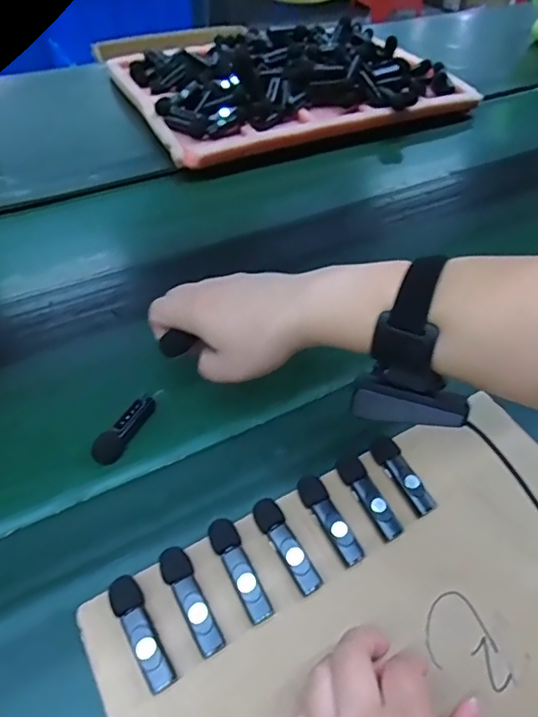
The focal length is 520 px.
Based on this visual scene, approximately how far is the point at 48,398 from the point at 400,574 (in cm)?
31.0

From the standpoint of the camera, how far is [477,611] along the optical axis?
33.4cm

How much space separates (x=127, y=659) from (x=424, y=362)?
241 mm

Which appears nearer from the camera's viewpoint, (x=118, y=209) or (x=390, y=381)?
(x=390, y=381)

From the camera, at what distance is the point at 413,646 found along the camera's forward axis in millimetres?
320

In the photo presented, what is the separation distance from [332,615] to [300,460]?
107 millimetres

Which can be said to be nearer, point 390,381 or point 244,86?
point 390,381

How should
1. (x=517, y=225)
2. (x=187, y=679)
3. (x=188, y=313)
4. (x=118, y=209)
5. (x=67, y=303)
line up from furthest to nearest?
(x=517, y=225) > (x=118, y=209) > (x=67, y=303) > (x=188, y=313) > (x=187, y=679)

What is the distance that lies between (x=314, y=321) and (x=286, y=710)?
22.2 centimetres

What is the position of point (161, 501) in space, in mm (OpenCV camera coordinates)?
(-77, 102, 374)

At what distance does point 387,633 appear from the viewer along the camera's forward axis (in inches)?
12.75

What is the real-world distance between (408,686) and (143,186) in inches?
23.33

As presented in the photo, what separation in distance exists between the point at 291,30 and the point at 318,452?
75.0 centimetres

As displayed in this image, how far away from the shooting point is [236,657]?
1.007ft

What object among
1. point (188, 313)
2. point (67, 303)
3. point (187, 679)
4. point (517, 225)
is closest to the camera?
point (187, 679)

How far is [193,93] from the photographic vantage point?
741 millimetres

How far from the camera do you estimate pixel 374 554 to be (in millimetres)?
354

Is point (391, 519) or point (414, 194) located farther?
point (414, 194)

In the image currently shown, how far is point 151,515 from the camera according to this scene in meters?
0.366

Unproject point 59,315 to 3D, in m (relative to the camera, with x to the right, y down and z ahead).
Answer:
(-0.201, -0.042, 0.502)

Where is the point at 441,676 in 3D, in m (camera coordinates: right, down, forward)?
(0.102, 0.188, 0.309)

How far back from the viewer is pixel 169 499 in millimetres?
375

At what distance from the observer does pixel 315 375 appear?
1.418 feet
